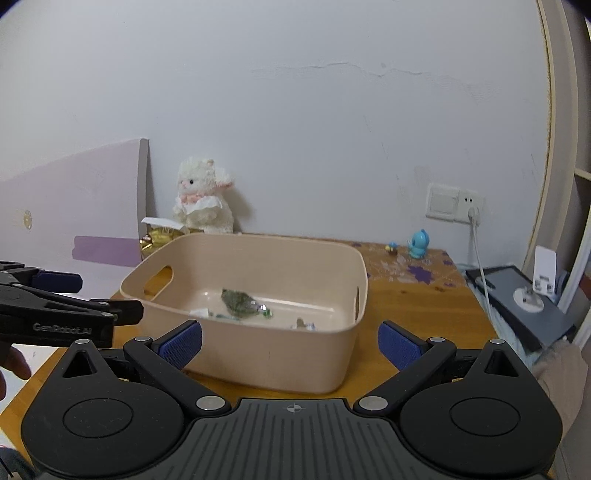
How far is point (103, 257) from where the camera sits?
757mm

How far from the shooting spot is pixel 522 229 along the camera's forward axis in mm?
614

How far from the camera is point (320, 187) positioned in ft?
2.229

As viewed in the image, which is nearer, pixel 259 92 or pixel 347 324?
pixel 347 324

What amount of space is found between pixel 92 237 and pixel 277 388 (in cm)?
82.3

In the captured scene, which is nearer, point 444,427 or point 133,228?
point 444,427

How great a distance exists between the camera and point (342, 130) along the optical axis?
606 millimetres

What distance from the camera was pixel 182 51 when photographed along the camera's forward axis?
54.7 centimetres

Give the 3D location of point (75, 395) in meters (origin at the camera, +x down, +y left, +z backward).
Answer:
(0.035, 0.055, -0.047)

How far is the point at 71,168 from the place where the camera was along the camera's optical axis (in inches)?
27.22

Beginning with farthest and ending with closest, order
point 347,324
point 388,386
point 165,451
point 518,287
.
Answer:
point 518,287
point 347,324
point 388,386
point 165,451

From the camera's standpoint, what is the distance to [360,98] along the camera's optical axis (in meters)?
0.562

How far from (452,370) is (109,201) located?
2.967ft

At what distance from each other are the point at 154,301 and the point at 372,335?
331mm

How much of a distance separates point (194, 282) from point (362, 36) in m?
0.668

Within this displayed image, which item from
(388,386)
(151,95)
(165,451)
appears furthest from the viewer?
(151,95)

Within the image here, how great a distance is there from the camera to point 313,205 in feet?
2.307

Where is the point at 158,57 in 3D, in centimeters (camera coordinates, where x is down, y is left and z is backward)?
(-57.4, 38.6, -55.8)

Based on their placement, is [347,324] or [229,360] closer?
[229,360]

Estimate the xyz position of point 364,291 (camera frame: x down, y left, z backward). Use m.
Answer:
(0.036, -0.079, -0.304)

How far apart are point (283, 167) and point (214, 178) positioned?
176mm

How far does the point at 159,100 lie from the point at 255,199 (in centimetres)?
41.7

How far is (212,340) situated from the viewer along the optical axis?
26.4 centimetres
